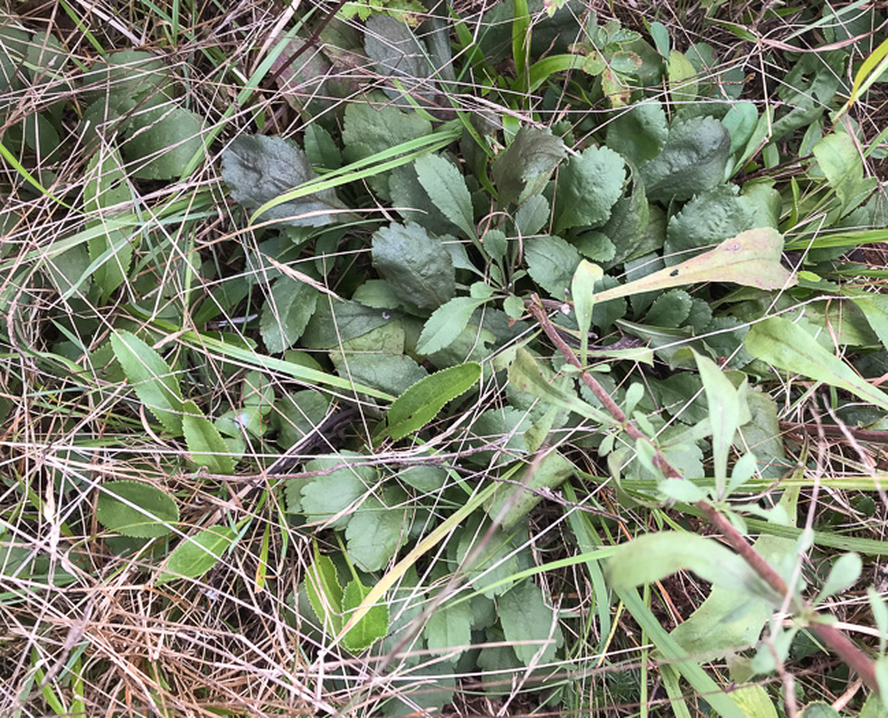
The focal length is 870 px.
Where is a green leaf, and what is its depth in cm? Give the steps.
Position in the image: (721, 267)
Edges: (597, 296), (780, 255)
Size in the image = √((780 − 597)² + (296 − 255)²) = 188 px
Physical size ≈ 8.3 cm
Distance = focal length × physical size ÷ size in the image = 870 × 8.3 ÷ 188 = 38.4 cm
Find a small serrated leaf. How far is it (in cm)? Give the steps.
Position in the image: (274, 178)
Edges: (226, 148), (335, 220)
Size in the image = √((335 − 226)² + (220 − 148)²) = 131 px
Physical size ≈ 5.9 cm
Distance = focal length × physical size ÷ size in the image = 870 × 5.9 ÷ 131 = 39.2 cm
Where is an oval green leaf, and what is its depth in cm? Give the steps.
Position in the image: (136, 509)
Edges: (96, 502), (178, 519)
Size in the image = √((178 − 96)² + (519 − 502)²) = 84 px
Physical size ≈ 3.7 cm
Distance = focal length × physical size ÷ size in the image = 870 × 3.7 ÷ 84 = 38.3 cm
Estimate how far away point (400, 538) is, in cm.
38.9
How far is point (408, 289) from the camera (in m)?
0.394
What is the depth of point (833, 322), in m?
0.417
